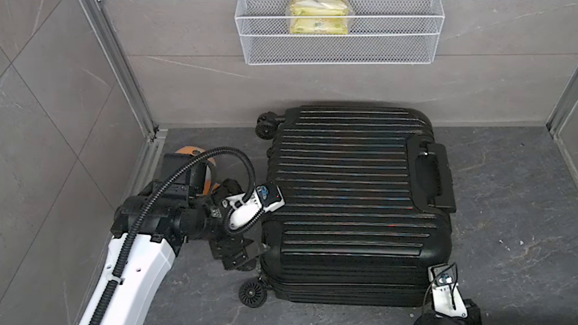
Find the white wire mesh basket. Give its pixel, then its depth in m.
(298, 25), 0.881 m
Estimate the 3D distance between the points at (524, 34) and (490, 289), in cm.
62.1
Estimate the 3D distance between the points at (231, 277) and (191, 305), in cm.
9.9
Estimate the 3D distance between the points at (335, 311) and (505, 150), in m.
0.662
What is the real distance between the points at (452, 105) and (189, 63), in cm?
72.6
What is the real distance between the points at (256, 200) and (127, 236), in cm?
19.6
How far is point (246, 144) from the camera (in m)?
1.190
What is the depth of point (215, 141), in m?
1.208
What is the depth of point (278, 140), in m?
0.923
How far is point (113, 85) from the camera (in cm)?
109.1
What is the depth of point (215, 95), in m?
1.201
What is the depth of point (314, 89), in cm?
117.4
